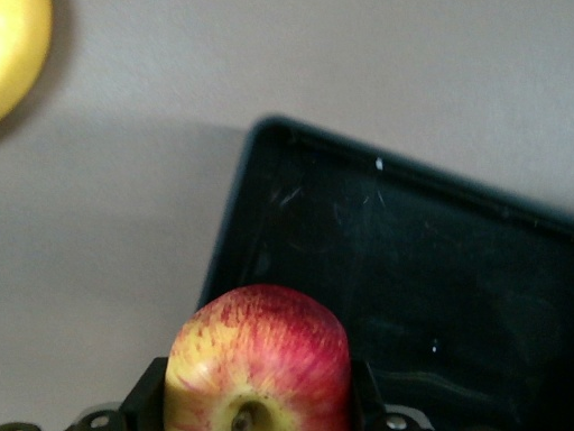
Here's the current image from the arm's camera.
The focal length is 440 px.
the spot at pixel x=255, y=39 depth estimate: 11.5 in.
lens-to-spot at pixel x=305, y=222 distance: 12.2 in.
the spot at pixel x=52, y=301 to the spot at pixel x=131, y=328 dist: 2.7 in.
less depth (the spot at pixel x=139, y=387 vs the spot at pixel x=52, y=301): The spot at pixel x=139, y=387.
d(the spot at pixel x=305, y=222, the spot at pixel x=255, y=39): 5.0 in.
est. distance the spot at pixel x=66, y=130 to the spot at pixel x=84, y=101: 1.0 in.
the spot at pixel x=84, y=101 depth (from camera): 12.3 in.
distance camera to the spot at pixel x=131, y=328: 13.4 in.
